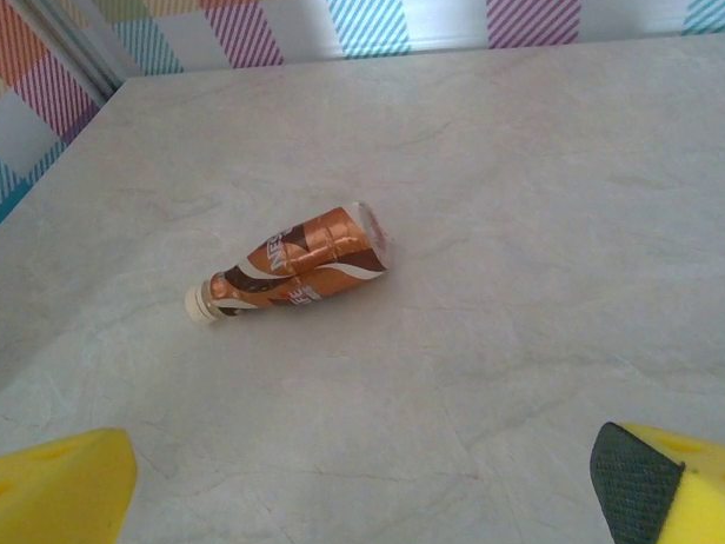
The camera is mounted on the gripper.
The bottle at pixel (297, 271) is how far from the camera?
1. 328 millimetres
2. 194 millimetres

1

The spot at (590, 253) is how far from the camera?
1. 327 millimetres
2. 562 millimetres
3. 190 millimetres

1

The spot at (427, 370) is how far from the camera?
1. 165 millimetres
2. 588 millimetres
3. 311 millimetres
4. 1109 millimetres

3

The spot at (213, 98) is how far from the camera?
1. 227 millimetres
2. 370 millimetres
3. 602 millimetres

3

